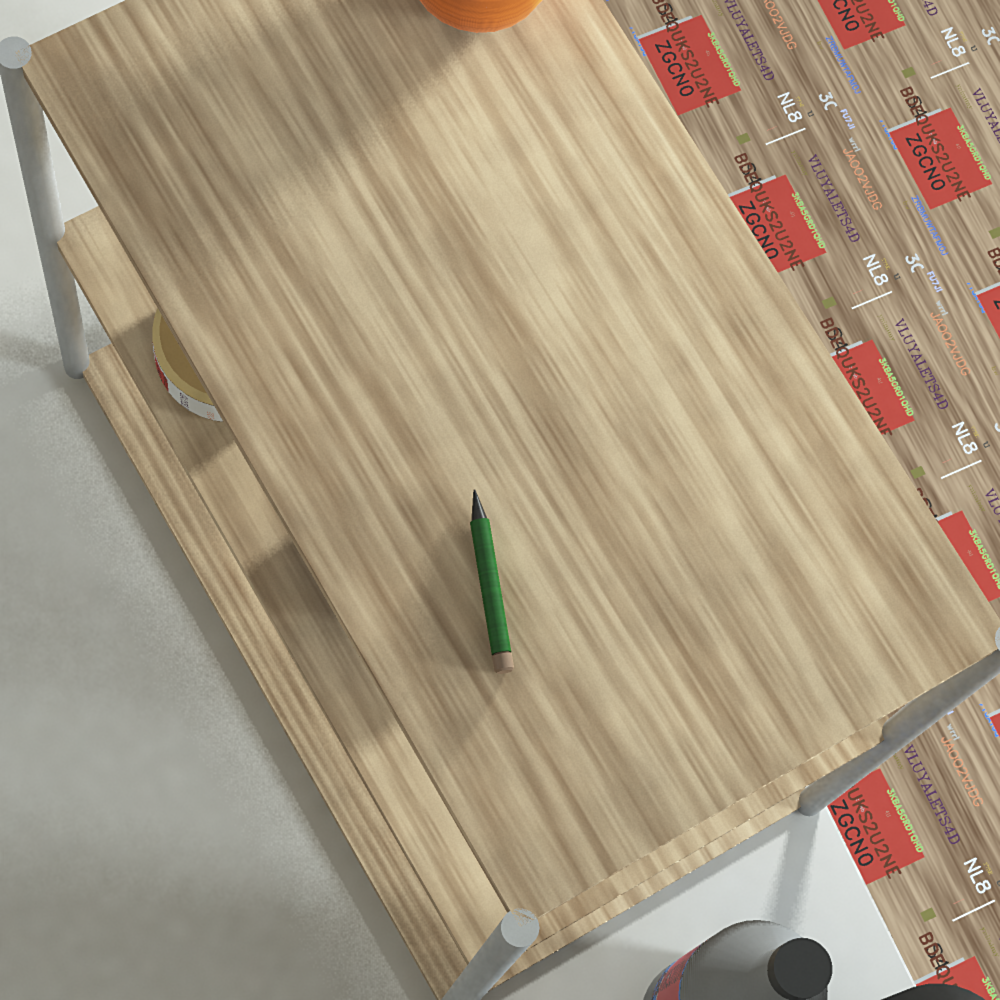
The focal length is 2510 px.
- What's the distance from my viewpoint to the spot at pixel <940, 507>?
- Roughly 2.5 m
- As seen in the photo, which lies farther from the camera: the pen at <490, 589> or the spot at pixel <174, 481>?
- The spot at pixel <174, 481>
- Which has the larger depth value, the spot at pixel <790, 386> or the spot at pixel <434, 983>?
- The spot at pixel <434, 983>
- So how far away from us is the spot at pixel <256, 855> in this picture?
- Roughly 1.5 m
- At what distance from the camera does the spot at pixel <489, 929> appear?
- Roughly 1.3 m
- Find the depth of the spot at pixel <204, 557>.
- Roughly 1.6 m
